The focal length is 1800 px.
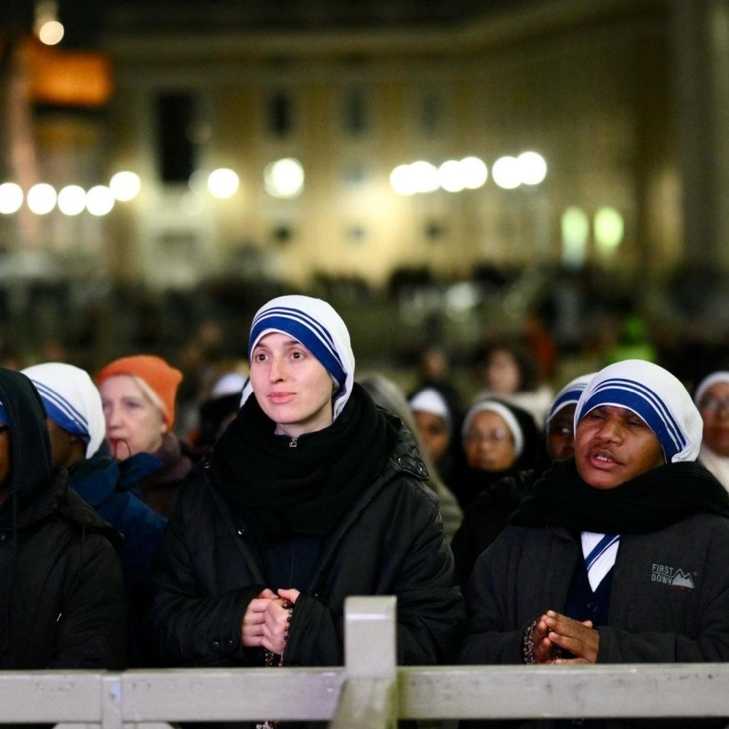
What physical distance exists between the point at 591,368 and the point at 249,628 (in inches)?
687

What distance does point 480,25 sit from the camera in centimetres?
6088

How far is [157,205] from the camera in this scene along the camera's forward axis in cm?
6770

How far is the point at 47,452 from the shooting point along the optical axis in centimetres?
444

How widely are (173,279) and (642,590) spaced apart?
62313 mm

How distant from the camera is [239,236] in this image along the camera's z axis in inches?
2647

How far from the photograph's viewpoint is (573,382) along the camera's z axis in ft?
19.9

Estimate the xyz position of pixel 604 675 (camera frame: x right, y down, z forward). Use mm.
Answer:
(493, 639, 3700)

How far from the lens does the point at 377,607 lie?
11.4ft

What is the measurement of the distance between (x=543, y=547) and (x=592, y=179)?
168 ft

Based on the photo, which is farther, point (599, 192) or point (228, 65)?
point (228, 65)

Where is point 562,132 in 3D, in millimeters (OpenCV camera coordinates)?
(6258, -7346, 56985)

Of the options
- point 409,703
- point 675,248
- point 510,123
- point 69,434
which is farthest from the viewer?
point 510,123

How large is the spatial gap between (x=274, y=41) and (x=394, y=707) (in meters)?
62.7

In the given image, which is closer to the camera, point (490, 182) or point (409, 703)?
point (409, 703)

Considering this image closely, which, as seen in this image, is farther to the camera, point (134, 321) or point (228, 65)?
point (228, 65)

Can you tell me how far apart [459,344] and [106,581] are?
948 inches

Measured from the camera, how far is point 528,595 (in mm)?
4316

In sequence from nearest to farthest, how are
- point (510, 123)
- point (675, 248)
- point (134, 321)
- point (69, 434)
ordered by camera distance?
point (69, 434) < point (134, 321) < point (675, 248) < point (510, 123)

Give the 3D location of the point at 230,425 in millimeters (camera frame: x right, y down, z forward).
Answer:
(-329, 150, 4423)

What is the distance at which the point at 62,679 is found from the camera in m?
3.67

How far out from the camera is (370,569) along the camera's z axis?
4.19m

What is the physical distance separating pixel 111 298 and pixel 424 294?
6.67 metres
